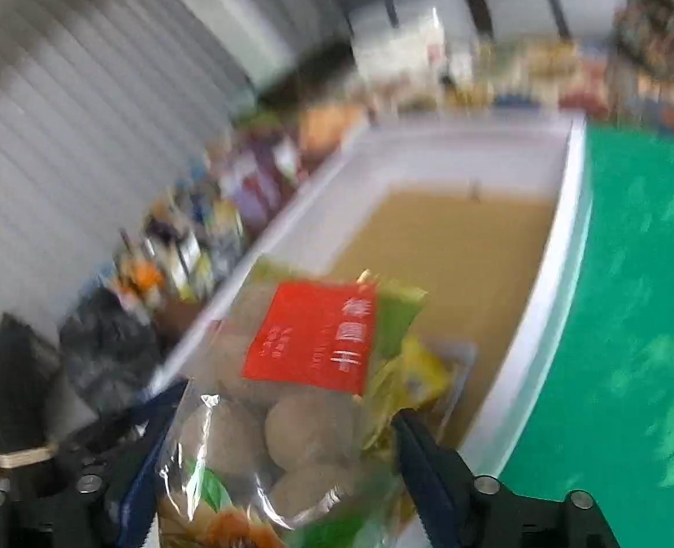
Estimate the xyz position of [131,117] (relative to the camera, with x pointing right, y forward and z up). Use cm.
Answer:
(-148.1, 219.5, 125.0)

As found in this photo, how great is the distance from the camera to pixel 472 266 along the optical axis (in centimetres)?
37.1

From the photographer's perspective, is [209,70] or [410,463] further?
[209,70]

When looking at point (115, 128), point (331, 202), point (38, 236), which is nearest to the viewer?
point (331, 202)

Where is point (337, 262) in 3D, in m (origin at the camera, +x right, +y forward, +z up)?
(0.001, 0.482, 0.015)

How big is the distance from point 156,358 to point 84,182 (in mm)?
2243

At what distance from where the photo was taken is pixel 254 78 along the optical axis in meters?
1.682

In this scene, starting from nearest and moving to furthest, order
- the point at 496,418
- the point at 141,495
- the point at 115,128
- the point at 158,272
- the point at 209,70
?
1. the point at 141,495
2. the point at 496,418
3. the point at 158,272
4. the point at 115,128
5. the point at 209,70

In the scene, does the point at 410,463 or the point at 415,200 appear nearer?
the point at 410,463

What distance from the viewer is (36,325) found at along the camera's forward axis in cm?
192.7

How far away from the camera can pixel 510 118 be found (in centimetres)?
34.8

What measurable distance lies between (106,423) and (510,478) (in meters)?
0.312

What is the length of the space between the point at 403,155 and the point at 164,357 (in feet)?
1.741

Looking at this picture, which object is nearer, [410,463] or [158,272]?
[410,463]

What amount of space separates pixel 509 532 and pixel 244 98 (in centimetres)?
178.4

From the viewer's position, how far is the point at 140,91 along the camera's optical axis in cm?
218.4

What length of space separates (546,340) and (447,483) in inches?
9.43

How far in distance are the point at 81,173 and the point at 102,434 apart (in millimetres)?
2604

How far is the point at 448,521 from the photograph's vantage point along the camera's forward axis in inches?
2.57

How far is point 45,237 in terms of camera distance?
1.898m

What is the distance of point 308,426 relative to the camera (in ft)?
0.294

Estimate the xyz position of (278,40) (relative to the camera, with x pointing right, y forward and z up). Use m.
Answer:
(-0.235, 1.489, 1.171)

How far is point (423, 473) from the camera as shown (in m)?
0.082
